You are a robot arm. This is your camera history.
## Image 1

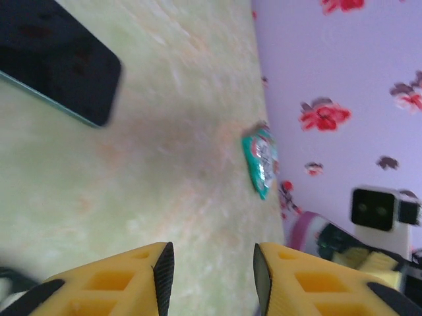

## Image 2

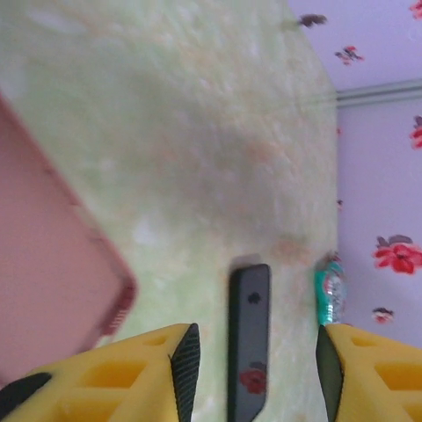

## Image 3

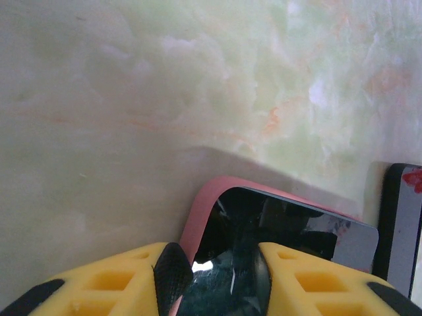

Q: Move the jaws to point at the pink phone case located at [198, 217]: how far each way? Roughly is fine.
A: 6 mm to the left / 5 mm up
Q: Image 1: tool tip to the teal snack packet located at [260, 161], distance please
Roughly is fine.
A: Roughly 432 mm
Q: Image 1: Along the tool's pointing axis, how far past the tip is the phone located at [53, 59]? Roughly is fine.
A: Roughly 119 mm
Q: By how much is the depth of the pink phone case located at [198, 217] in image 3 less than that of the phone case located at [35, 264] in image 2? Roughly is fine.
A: 51 mm
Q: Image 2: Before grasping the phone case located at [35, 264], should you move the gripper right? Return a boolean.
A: False
